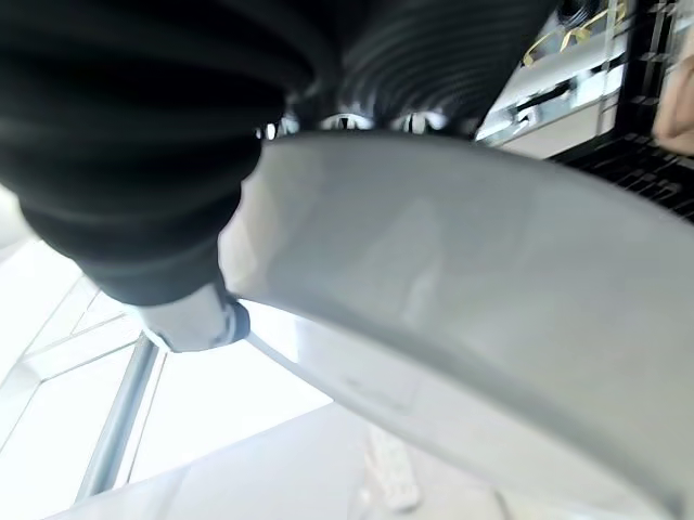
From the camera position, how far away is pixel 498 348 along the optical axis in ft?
0.241

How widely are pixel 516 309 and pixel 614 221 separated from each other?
0.080 ft

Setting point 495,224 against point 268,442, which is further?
point 268,442

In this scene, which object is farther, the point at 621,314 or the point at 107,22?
the point at 621,314

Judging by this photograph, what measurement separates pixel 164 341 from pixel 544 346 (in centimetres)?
9.1

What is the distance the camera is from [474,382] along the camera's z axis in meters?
0.073

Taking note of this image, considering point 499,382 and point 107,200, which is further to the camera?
point 499,382

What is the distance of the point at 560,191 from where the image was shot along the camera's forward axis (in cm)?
6.8

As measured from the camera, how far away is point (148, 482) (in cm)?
86.6

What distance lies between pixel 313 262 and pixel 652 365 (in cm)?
7.3

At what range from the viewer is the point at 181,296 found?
7.8 cm

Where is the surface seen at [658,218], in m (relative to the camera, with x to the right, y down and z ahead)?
(0.062, -0.011, 0.064)

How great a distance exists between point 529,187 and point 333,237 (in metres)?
0.042

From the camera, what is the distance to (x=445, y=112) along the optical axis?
87 mm

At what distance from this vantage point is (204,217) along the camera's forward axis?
6.4cm

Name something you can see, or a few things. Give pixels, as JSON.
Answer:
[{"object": "dish", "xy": [467, 314]}]

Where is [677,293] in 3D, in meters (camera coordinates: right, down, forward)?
(0.067, 0.003, 0.065)

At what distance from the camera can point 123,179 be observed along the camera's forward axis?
0.051 m
